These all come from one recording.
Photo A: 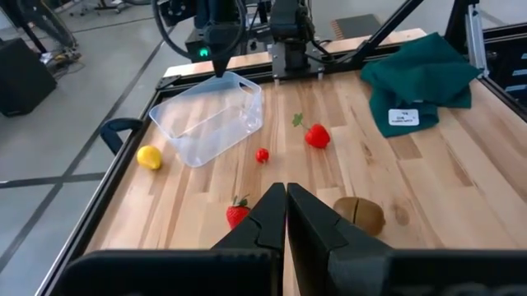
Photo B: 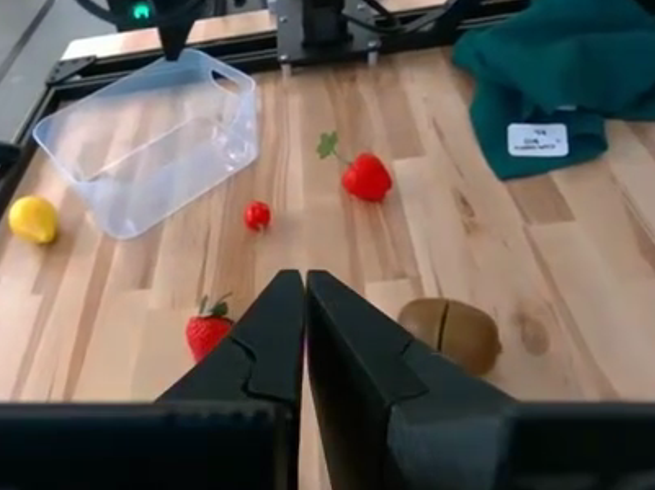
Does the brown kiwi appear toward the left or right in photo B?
right
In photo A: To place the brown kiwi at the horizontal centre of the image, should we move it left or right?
left
